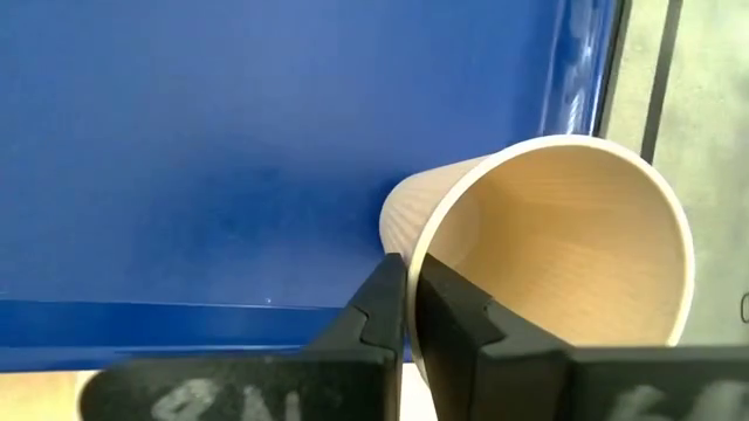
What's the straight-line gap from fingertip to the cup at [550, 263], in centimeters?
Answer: Approximately 6.1 centimeters
